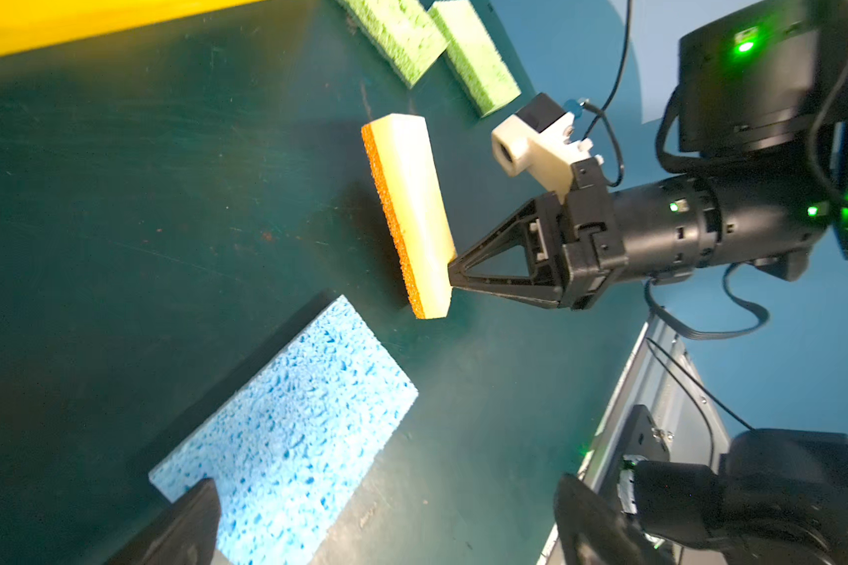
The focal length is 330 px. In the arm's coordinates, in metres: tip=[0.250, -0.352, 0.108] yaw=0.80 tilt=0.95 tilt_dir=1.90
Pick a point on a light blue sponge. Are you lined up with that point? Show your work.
Light blue sponge: pixel (288, 434)
Spot straight below the gripper: (289, 465)
Gap right in the picture: about -0.001 m
Gap up in the picture: about 0.013 m
Picture right, in the arm's axes = (cos(yaw), sin(yaw)) = (cos(0.80), sin(0.80)) = (0.697, 0.717)
Picture up, in the arm's axes = (-sin(yaw), cos(yaw)) = (-0.717, 0.697)
Move = gap right * picture right + gap up * picture up = -0.001 * (0.697, 0.717) + 0.013 * (-0.717, 0.697) = (-0.010, 0.008) m
Target = tip + move = (0.250, -0.352) + (-0.010, 0.008) = (0.240, -0.344) m
Length of the move = sqrt((-0.010)^2 + 0.008^2) = 0.013 m
Lined up (within 0.02 m)? 0.013 < 0.02, so yes
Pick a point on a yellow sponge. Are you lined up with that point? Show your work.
Yellow sponge: pixel (412, 202)
Spot straight below the gripper: (289, 465)
Gap right in the picture: about 0.054 m
Gap up in the picture: about 0.136 m
Picture right, in the arm's axes = (cos(yaw), sin(yaw)) = (cos(0.80), sin(0.80)) = (0.697, 0.717)
Picture up, in the arm's axes = (-sin(yaw), cos(yaw)) = (-0.717, 0.697)
Move = gap right * picture right + gap up * picture up = 0.054 * (0.697, 0.717) + 0.136 * (-0.717, 0.697) = (-0.060, 0.134) m
Target = tip + move = (0.250, -0.352) + (-0.060, 0.134) = (0.190, -0.218) m
Length of the move = sqrt((-0.060)^2 + 0.134^2) = 0.147 m
Lined up (within 0.02 m)? 0.147 >= 0.02, so no
